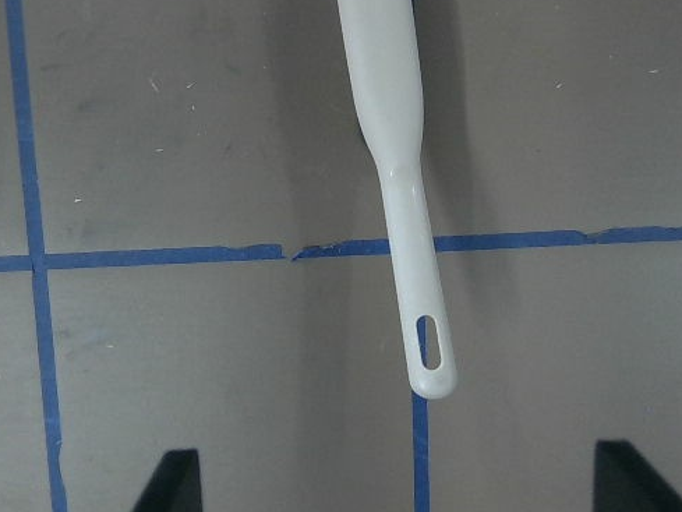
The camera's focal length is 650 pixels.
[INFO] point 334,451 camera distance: 16.9 inches.
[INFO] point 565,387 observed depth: 16.7 inches.
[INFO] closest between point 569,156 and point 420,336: Point 420,336.
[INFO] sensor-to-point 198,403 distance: 16.6 inches.
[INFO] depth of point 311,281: 16.2 inches.
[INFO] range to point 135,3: 15.1 inches.
